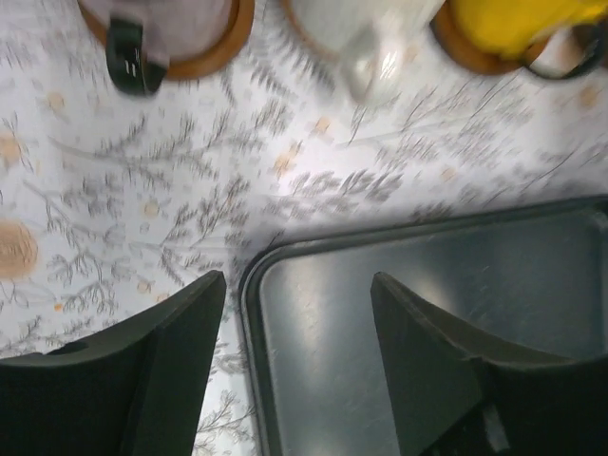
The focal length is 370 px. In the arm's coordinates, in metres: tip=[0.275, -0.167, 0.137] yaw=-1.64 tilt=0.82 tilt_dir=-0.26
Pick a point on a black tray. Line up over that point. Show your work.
Black tray: at (520, 273)
Spot straight below the gripper: (266, 246)
Error right in the image: about 0.215 m
Error up in the image: about -0.026 m
Image right, in the arm's axes = (cos(yaw), sin(yaw)) = (cos(-1.64), sin(-1.64)) = (-0.069, -0.998)
Image up, in the arm's axes = (-sin(yaw), cos(yaw)) = (0.998, -0.069)
Move = error right * image right + error up * image up = 0.215 * (-0.069, -0.998) + (-0.026) * (0.998, -0.069) = (-0.041, -0.213) m
New position = tip + move = (0.275, -0.167) + (-0.041, -0.213) = (0.234, -0.380) m
Length of the move = sqrt((-0.041)^2 + (-0.213)^2) = 0.217 m
Lined up already (within 0.02 m)? 0.217 >= 0.02, so no
